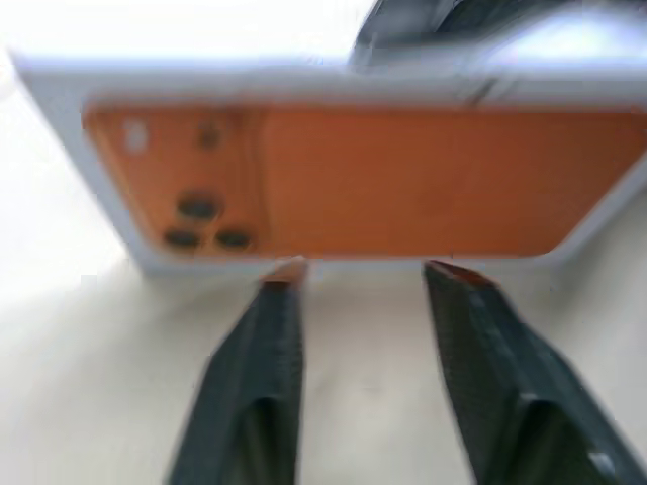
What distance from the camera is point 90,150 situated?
0.097 m

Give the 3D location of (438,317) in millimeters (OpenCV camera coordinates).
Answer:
(26, 16, 89)

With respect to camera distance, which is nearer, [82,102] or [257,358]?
[257,358]

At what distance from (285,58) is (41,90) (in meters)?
0.053

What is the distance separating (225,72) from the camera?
0.083 meters

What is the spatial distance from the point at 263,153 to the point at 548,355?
7.3cm

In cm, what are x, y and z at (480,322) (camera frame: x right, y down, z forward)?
(2.7, 1.3, 6.7)

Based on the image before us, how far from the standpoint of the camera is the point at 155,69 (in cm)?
8.2

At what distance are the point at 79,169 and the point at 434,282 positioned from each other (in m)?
0.094

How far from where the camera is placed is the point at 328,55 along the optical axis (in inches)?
3.25

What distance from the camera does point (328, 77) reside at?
8.4 centimetres

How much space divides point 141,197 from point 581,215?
0.429ft

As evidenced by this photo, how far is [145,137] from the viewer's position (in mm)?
96

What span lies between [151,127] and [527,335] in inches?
3.58

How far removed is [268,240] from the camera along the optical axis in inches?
4.80

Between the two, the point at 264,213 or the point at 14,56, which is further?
the point at 264,213

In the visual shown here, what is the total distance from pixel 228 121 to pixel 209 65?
0.044 ft

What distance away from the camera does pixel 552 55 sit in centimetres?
8.5

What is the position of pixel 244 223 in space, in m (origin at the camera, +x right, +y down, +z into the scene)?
(-0.024, -0.006, 0.118)

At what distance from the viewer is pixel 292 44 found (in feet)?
0.275
